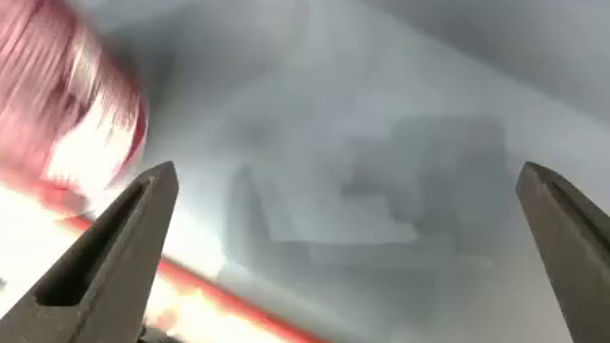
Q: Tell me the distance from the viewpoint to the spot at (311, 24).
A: about 20.4 centimetres
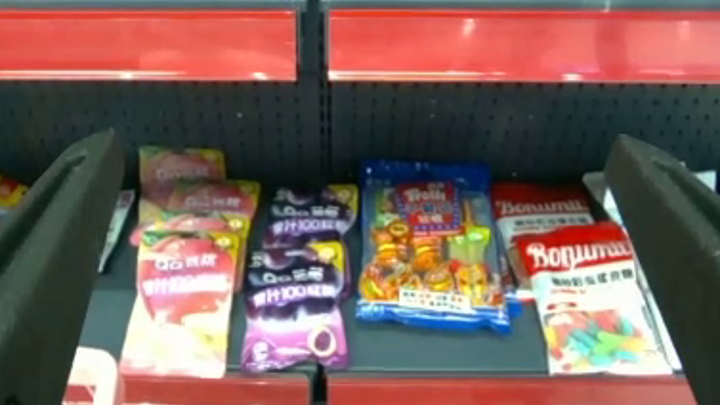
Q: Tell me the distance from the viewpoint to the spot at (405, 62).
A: about 35.5 centimetres
